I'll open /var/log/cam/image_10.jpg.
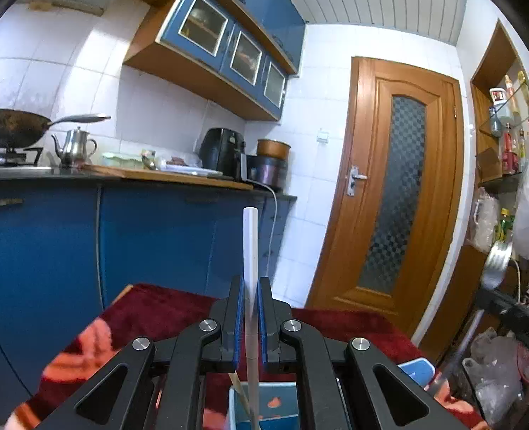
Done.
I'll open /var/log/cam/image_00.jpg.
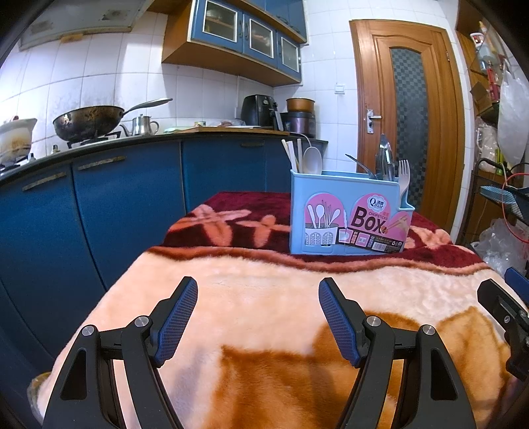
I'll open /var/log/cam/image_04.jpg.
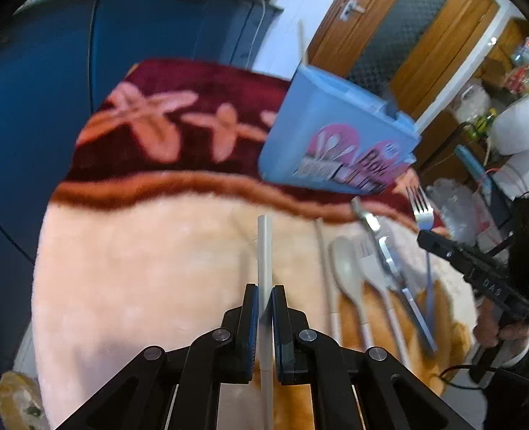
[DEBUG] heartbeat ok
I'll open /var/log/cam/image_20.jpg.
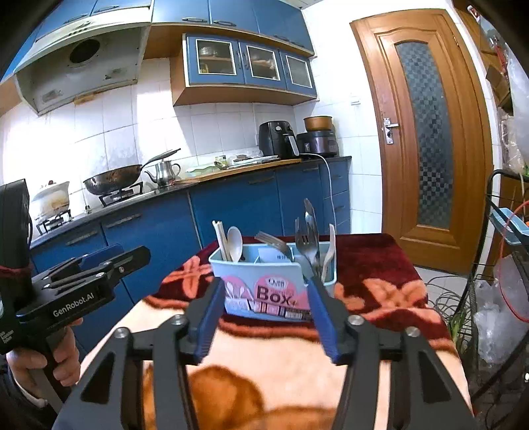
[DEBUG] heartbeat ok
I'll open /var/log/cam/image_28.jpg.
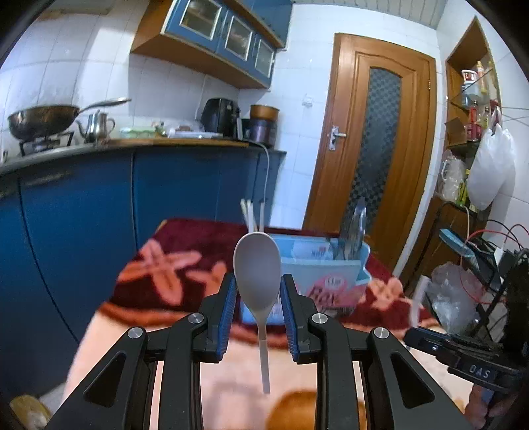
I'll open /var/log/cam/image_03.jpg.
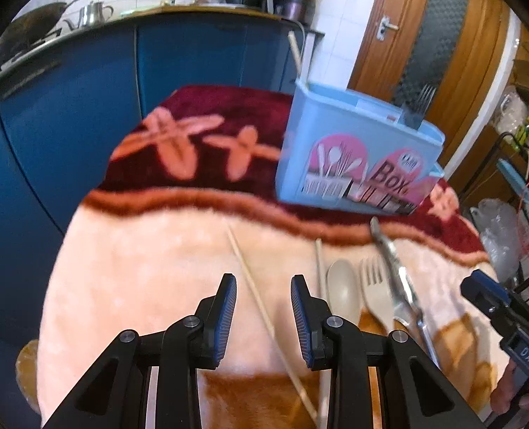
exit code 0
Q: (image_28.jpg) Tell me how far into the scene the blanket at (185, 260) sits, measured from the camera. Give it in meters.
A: 0.356 metres
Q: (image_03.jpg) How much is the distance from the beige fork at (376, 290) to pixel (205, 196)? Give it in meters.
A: 0.170 metres
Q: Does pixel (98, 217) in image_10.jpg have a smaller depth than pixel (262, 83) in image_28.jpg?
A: yes
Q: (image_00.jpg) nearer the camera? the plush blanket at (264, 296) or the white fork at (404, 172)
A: the plush blanket
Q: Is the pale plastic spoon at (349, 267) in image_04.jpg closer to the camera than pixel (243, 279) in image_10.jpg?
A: no
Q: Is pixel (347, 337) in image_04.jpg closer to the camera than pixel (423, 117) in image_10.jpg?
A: yes
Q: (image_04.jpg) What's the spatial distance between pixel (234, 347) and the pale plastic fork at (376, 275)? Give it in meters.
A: 0.168 metres
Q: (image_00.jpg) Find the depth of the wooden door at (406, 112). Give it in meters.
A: 0.976 metres
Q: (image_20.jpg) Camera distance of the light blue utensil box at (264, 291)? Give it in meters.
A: 0.287 metres
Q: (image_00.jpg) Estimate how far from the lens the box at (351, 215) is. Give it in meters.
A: 0.241 metres
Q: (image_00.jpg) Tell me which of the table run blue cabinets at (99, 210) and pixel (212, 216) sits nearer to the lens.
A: pixel (212, 216)
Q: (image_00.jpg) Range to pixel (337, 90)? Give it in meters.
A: 1.268 metres
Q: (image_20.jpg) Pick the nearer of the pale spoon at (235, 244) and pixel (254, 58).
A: the pale spoon at (235, 244)
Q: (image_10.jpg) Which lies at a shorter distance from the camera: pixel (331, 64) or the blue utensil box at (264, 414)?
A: the blue utensil box at (264, 414)
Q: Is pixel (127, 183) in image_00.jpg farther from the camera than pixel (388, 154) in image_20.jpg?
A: no
